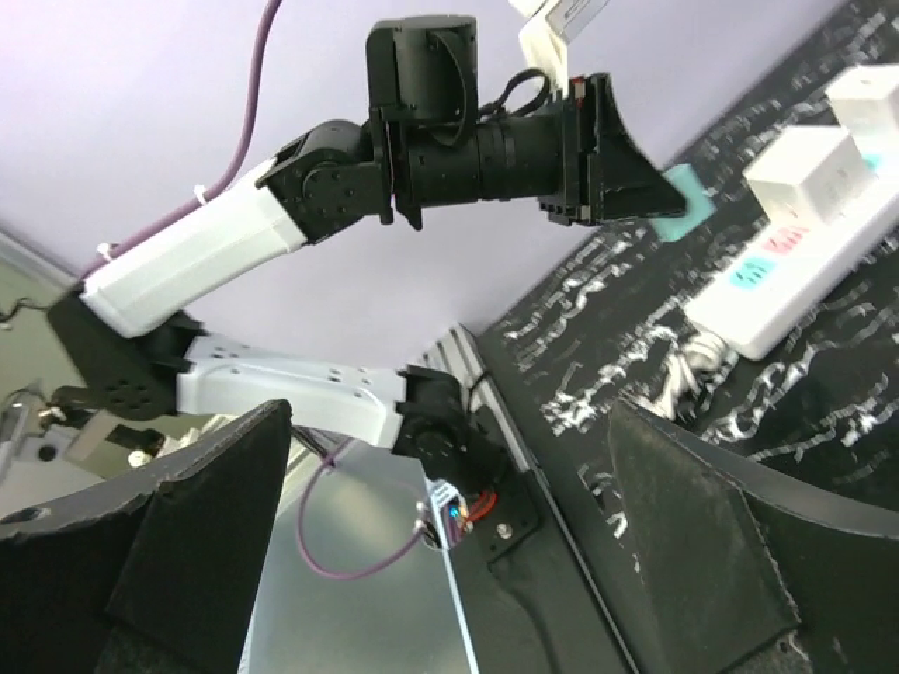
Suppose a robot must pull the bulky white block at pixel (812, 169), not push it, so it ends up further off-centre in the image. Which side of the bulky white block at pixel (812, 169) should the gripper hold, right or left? right
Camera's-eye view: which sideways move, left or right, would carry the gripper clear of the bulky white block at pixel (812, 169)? left
